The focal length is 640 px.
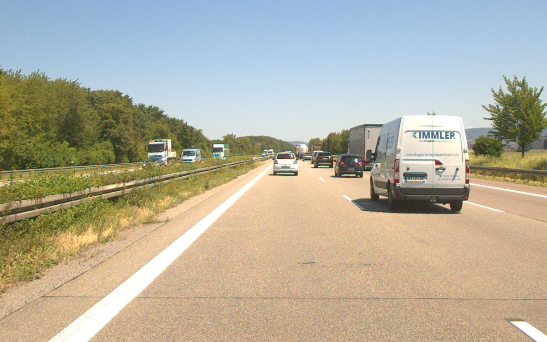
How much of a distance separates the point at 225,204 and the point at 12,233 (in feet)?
30.8

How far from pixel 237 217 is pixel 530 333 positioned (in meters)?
9.65

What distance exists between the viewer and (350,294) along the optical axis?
22.7ft

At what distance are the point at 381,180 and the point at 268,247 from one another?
9.86 m

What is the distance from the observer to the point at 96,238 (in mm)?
11144

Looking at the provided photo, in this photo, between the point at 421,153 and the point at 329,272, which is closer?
the point at 329,272

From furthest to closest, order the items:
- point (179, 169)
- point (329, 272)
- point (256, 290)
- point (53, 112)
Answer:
1. point (53, 112)
2. point (179, 169)
3. point (329, 272)
4. point (256, 290)

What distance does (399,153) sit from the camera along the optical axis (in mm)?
16483

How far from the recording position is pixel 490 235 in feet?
38.5

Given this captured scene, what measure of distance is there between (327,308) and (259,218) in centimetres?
841

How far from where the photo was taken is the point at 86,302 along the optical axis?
644 cm

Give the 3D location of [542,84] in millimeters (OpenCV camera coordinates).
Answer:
(21287, -6515, 49902)

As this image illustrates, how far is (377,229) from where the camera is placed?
1251 cm

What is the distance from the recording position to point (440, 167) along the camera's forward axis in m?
15.5

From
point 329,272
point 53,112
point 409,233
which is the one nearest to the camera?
point 329,272

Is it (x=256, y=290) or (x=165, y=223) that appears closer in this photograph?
(x=256, y=290)

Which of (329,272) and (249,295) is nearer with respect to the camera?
(249,295)

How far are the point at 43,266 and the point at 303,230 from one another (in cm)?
519

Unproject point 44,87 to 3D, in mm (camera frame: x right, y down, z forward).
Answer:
(-26618, -9313, 75725)

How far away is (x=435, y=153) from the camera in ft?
51.2

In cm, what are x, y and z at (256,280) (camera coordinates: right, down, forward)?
(-20, 123, 761)

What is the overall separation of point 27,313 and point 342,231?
279 inches

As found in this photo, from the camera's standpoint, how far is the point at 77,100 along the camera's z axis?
79.7 meters
